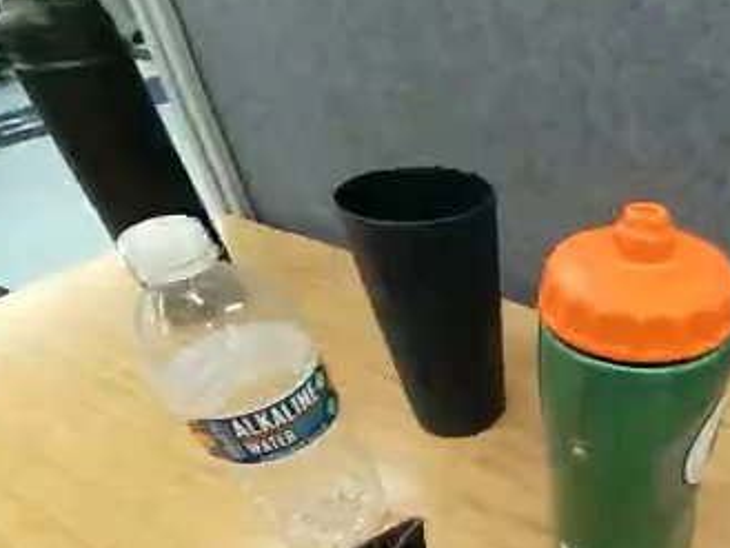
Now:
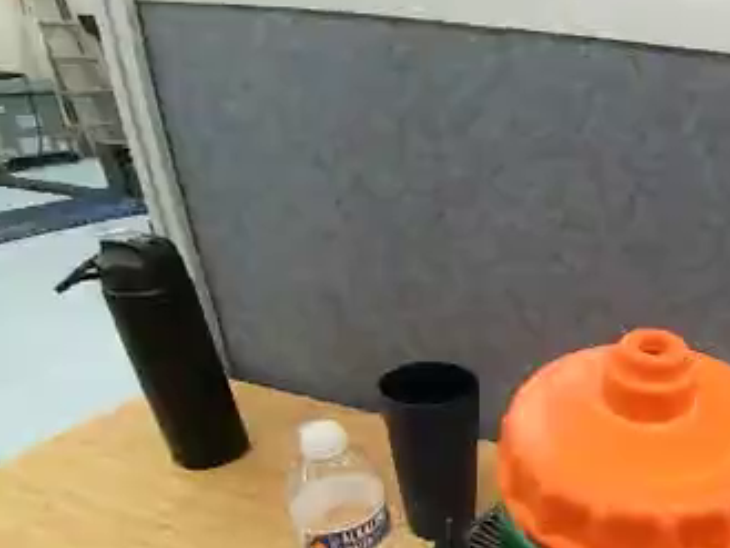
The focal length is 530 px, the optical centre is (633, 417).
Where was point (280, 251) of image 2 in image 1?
[272, 34]
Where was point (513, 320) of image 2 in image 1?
[571, 122]
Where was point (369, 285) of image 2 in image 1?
[380, 76]
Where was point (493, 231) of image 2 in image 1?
out of view
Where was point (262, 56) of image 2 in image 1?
out of view
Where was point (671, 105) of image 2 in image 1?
out of view
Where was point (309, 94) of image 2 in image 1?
out of view
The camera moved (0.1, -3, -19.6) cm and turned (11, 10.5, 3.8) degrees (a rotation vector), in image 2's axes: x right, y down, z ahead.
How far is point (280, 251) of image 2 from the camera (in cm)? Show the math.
In image 1: (272, 34)
Lens distortion: too large to triangulate
Depth ≈ 66.9 cm
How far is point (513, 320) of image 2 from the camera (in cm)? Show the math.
In image 1: (571, 122)
Lens distortion: small
Corrected for the turn = (571, 122) rotated by (-11, -10.5, -3.8) degrees = (463, 243)
Parallax in y = 243 − 320 = -77 px
Pixels from centre = 243 − 417 = -174 px
Depth = (focal length × move down − pixels from centre × move ahead) ÷ parallax = (530 × (-3) − (-174) × (-19.6)) ÷ (-77) = (-1590 − 3410.4) ÷ (-77) = -5000.4 ÷ (-77) = 64.9 cm
